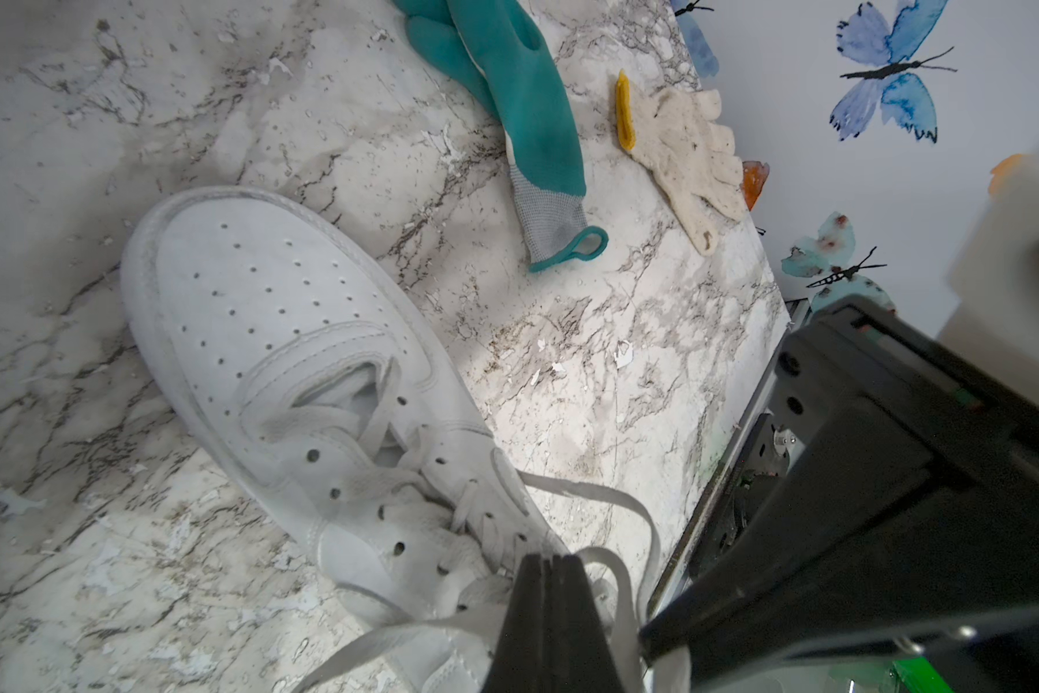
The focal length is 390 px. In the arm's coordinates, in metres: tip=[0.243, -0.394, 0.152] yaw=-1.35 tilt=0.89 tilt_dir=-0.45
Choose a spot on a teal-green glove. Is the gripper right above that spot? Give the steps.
Teal-green glove: at (527, 101)
Where the gripper would land: (476, 540)
Error right in the picture ≈ 0.055 m
Error up in the picture ≈ 0.217 m
Picture right, in the arm's axes = (cos(yaw), sin(yaw)) = (cos(-1.35), sin(-1.35)) = (0.219, -0.976)
Picture up, in the arm's axes = (-sin(yaw), cos(yaw)) = (0.976, 0.219)
Move = error right × picture right + error up × picture up = 0.055 × (0.219, -0.976) + 0.217 × (0.976, 0.219) = (0.224, -0.006) m
Goal = tip + move = (0.243, -0.394) + (0.224, -0.006) = (0.467, -0.400) m
Length of the move = √(0.224² + (-0.006)²) = 0.224 m
Lined up (within 0.02 m)? 0.224 ≥ 0.02, so no
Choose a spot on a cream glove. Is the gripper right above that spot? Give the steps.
Cream glove: at (689, 150)
Where the gripper would land: (476, 540)
Error right in the picture ≈ 0.259 m
Error up in the picture ≈ 0.287 m
Picture right, in the arm's axes = (cos(yaw), sin(yaw)) = (cos(-1.35), sin(-1.35)) = (0.219, -0.976)
Picture up, in the arm's axes = (-sin(yaw), cos(yaw)) = (0.976, 0.219)
Move = error right × picture right + error up × picture up = 0.259 × (0.219, -0.976) + 0.287 × (0.976, 0.219) = (0.337, -0.190) m
Goal = tip + move = (0.243, -0.394) + (0.337, -0.190) = (0.580, -0.584) m
Length of the move = √(0.337² + (-0.190)²) = 0.387 m
Lined up (within 0.02 m)? 0.387 ≥ 0.02, so no
